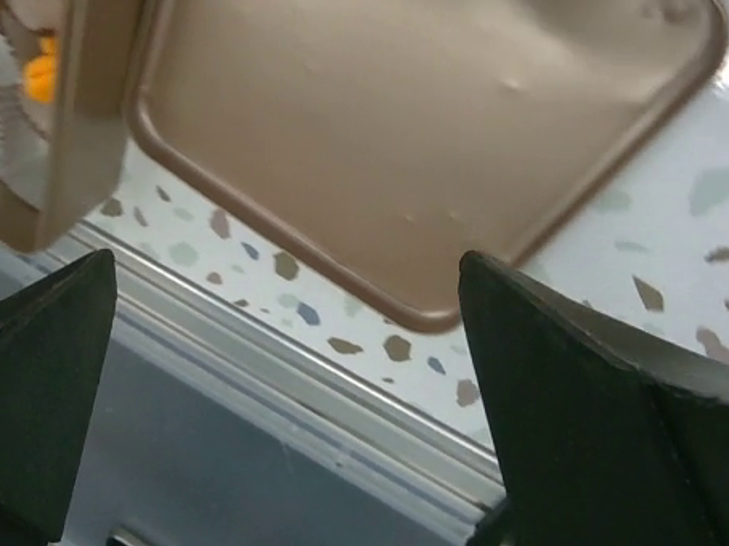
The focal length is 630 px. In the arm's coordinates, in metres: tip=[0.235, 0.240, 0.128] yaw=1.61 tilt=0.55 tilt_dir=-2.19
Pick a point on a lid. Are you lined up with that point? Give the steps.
Lid: at (410, 50)
Spot straight below the gripper: (424, 87)
Gap right in the image ~ -0.007 m
Gap up in the image ~ 0.013 m
Image right, in the arm's axes = (cos(yaw), sin(yaw)) = (cos(1.61), sin(1.61)) = (-0.039, 0.999)
Image up, in the arm's axes = (-sin(yaw), cos(yaw)) = (-0.999, -0.039)
Move = gap right * image right + gap up * image up = -0.007 * (-0.039, 0.999) + 0.013 * (-0.999, -0.039) = (-0.013, -0.007) m
New position = tip + move = (0.235, 0.240) + (-0.013, -0.007) = (0.222, 0.233) m
Distance to move = sqrt((-0.013)**2 + (-0.007)**2) = 0.015 m
Lined up (within 0.02 m)? 0.015 < 0.02, so yes
